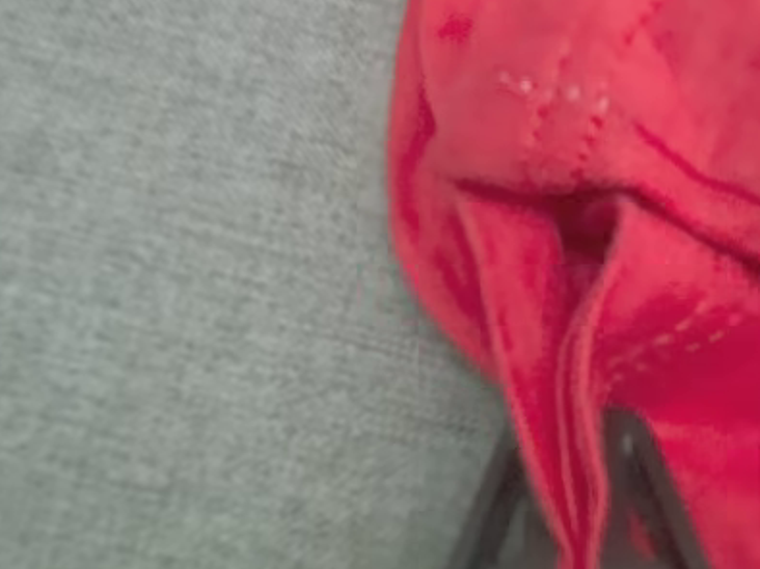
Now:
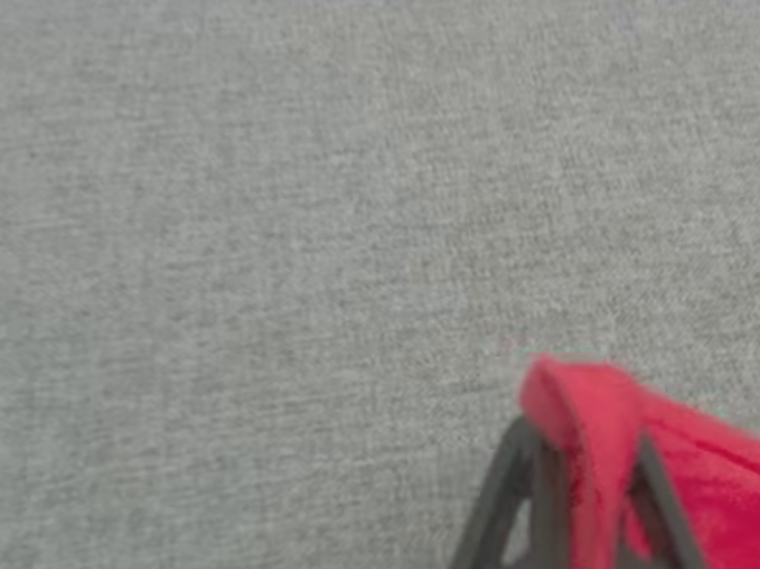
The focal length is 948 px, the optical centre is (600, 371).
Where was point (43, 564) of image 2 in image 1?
out of view
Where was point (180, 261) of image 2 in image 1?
out of view
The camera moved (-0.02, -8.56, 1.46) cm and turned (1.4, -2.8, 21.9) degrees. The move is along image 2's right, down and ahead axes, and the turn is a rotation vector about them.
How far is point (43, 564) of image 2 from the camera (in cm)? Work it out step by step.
In image 1: out of view, so can't triangulate
Depth by eye ≈ 13.1 cm
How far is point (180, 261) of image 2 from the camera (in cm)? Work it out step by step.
In image 1: out of view, so can't triangulate
Depth by eye ≈ 15.9 cm
